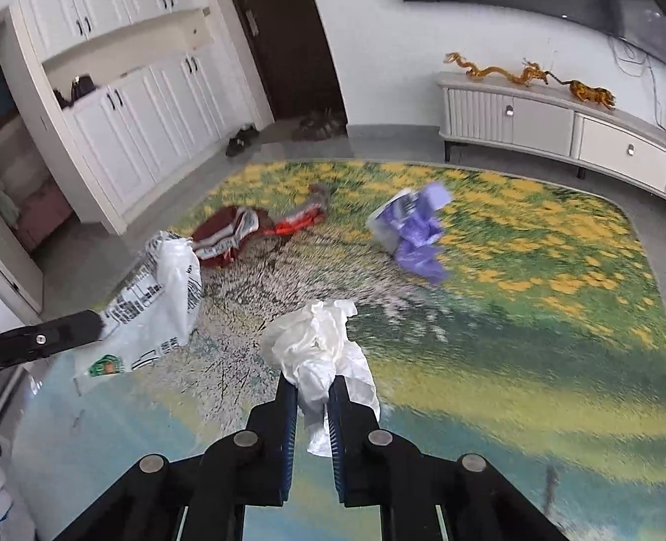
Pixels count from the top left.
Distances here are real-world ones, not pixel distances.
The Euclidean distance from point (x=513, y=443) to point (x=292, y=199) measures 33.1 cm.
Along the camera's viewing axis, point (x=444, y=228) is 26.7 cm out.
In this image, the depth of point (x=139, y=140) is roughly 156.8 cm.
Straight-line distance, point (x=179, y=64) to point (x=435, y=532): 253.6 cm.
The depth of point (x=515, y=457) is 11.9 cm.
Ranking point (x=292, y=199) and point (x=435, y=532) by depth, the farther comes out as point (x=292, y=199).
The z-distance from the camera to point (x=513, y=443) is 12.6 cm.
